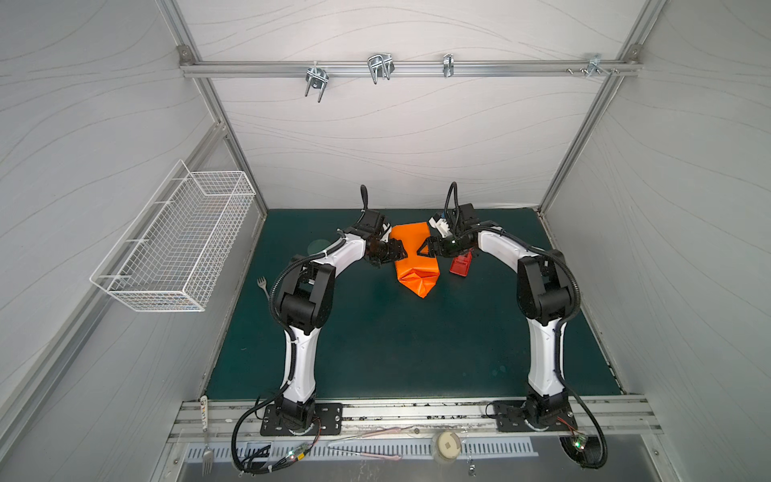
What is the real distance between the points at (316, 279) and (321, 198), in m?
0.69
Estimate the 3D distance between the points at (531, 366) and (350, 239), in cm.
51.8
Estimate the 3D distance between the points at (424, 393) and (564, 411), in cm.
33.5
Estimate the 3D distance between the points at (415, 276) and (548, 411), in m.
0.50
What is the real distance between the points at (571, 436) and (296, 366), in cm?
69.9
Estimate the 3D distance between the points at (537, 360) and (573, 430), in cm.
25.5
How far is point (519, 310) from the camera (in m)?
0.63
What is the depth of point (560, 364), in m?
0.63
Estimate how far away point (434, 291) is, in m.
1.01
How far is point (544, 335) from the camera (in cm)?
60.3
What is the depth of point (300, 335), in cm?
58.1
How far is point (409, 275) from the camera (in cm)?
96.5
